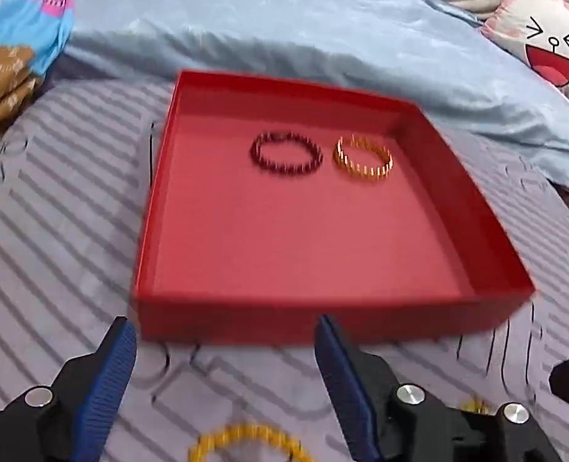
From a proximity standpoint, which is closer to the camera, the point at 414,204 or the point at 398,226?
the point at 398,226

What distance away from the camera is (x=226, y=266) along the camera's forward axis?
9.29 inches

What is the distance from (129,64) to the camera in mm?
432

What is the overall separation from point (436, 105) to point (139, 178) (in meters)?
0.450

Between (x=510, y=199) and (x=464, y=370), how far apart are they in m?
0.241

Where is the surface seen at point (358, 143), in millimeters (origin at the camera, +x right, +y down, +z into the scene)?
(75, -86, 368)

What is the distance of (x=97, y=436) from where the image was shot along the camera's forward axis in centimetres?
7.1

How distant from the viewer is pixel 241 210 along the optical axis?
0.898 ft

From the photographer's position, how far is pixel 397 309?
0.611 feet

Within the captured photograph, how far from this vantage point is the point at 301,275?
0.245 m

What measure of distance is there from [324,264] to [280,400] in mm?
99

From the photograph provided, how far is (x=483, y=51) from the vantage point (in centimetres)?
81.1

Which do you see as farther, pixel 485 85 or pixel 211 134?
pixel 485 85

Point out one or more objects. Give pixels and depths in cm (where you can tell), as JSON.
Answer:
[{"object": "gold bangle", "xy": [365, 158]}, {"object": "dark red beaded bracelet", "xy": [286, 154]}, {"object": "shallow red tray", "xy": [309, 321]}, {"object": "pale blue quilt", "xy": [285, 12], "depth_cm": 56.5}]

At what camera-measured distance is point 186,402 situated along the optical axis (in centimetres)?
17.4

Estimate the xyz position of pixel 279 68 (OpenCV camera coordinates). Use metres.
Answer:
(-0.001, -0.214, 0.472)

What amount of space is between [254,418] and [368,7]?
0.880m
